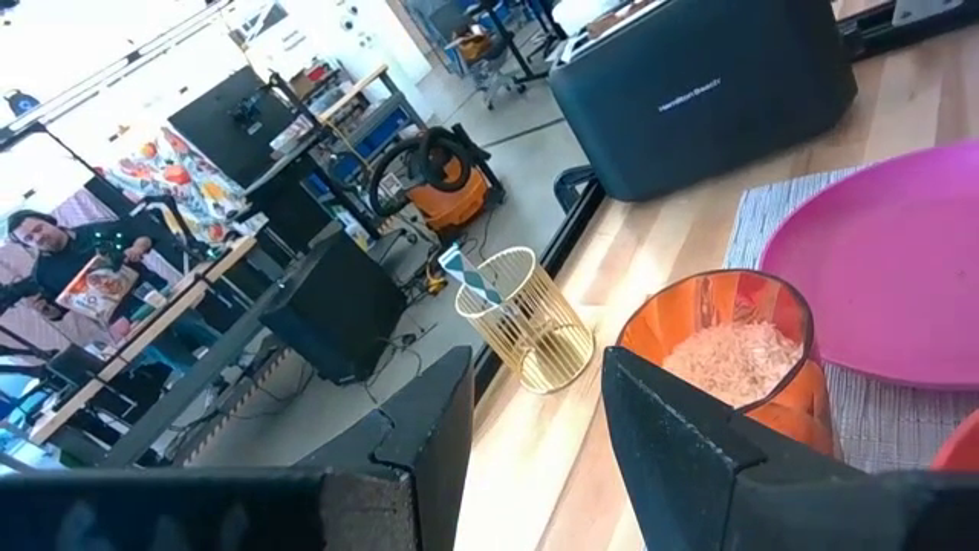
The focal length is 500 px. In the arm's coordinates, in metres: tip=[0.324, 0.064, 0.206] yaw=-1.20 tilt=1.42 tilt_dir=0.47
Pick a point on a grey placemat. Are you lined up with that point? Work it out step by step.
Grey placemat: pixel (895, 421)
Going straight down, the gripper lands: below the image
Gap right in the image ≈ 0.104 m
Gap up in the image ≈ 0.101 m
Image right, in the arm's axes = (cos(yaw), sin(yaw)) = (cos(-1.20), sin(-1.20)) = (0.362, -0.932)
Image up, in the arm's axes = (-sin(yaw), cos(yaw)) = (0.932, 0.362)
Move = gap right * image right + gap up * image up = 0.104 * (0.362, -0.932) + 0.101 * (0.932, 0.362) = (0.132, -0.060) m
Goal = tip + move = (0.324, 0.064) + (0.132, -0.060) = (0.456, 0.004) m
Distance to move = sqrt(0.132^2 + (-0.060)^2) = 0.145 m
Lined up (within 0.02 m)? 0.145 >= 0.02, so no
